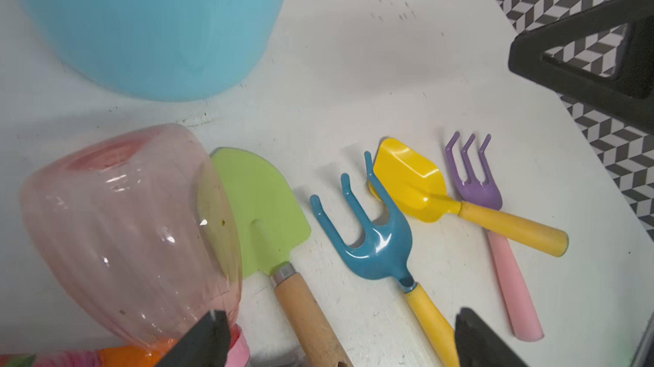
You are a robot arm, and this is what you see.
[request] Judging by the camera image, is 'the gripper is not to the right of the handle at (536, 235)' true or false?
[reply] true
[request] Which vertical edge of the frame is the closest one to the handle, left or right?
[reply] right
